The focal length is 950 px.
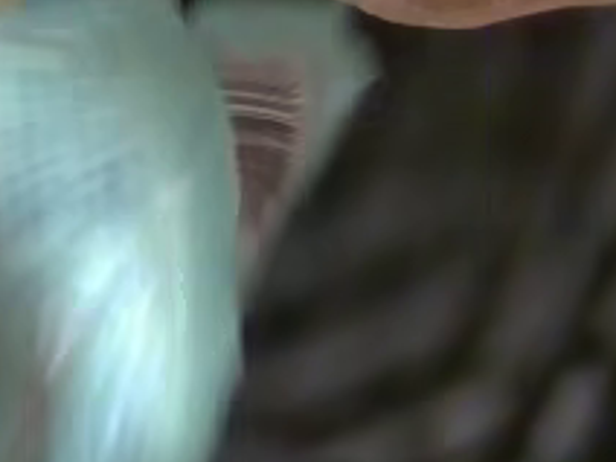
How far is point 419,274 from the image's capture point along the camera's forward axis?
0.23 metres

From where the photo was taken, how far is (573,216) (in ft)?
0.76

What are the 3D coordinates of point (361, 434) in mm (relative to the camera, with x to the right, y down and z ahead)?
(12, 50, 244)

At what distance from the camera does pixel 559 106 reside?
22.4 centimetres

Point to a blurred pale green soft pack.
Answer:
[74, 326]

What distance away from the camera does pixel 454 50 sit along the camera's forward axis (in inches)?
8.69

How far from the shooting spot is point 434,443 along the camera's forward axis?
243 millimetres

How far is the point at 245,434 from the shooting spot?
24.5 cm

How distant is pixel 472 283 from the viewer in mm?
235

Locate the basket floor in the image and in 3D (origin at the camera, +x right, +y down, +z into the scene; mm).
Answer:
(440, 283), at (29, 12, 235)

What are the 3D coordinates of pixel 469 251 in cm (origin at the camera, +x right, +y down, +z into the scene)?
(3.5, 0.4, 23.3)

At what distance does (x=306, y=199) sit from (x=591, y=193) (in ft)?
0.20

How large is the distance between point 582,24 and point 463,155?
0.04 m

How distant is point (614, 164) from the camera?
227 mm
